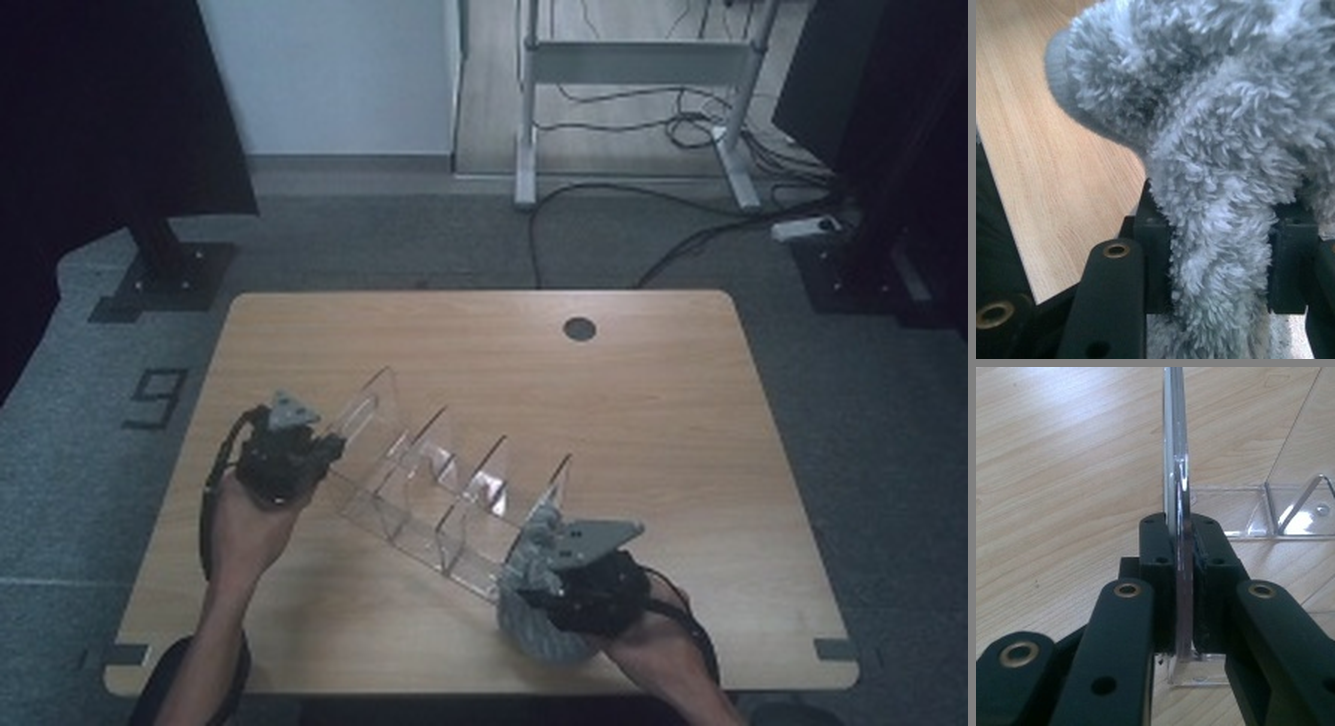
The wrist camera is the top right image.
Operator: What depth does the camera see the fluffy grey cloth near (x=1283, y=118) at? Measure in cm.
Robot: 6.4 centimeters
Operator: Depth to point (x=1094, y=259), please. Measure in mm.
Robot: 68 millimeters
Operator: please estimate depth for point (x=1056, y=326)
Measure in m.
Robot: 0.065 meters
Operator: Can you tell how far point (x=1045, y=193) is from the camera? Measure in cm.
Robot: 20.3 centimeters
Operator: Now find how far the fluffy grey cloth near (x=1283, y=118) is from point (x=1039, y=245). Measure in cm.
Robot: 16.1 centimeters
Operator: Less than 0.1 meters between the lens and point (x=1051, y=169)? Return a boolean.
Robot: False
